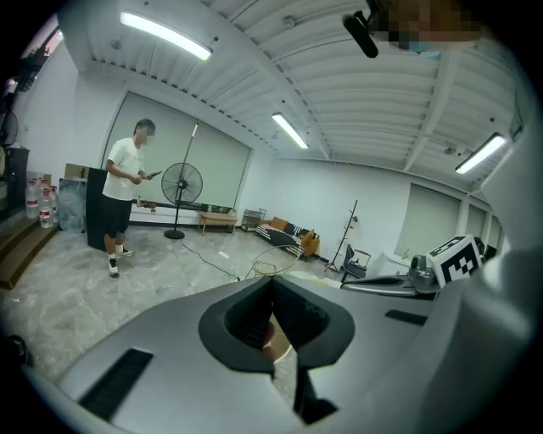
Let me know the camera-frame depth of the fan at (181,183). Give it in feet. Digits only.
6.7
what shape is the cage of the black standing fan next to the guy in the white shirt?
round
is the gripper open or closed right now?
mostly closed, tips close together
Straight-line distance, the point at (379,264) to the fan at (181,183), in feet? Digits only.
14.7
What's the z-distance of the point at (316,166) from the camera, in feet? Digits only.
11.7
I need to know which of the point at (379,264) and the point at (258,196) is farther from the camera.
point at (258,196)
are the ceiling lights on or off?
on
